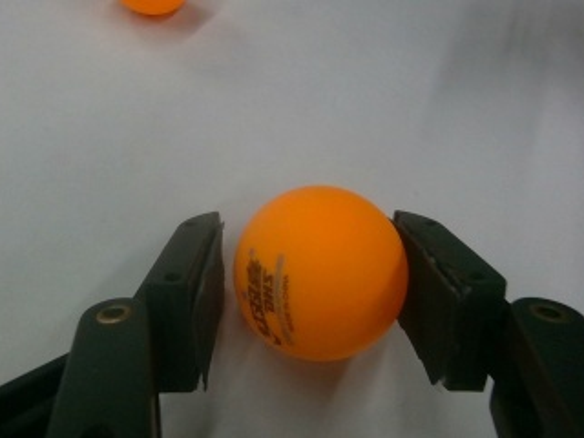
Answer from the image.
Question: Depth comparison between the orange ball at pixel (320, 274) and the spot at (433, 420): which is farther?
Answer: spot at (433, 420)

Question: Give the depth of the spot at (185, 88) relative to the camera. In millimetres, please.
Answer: 148

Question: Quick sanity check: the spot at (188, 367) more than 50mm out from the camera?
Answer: Yes

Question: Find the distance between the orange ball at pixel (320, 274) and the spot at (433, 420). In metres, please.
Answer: 0.06

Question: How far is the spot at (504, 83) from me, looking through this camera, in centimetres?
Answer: 19

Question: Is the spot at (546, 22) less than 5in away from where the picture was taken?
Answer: No

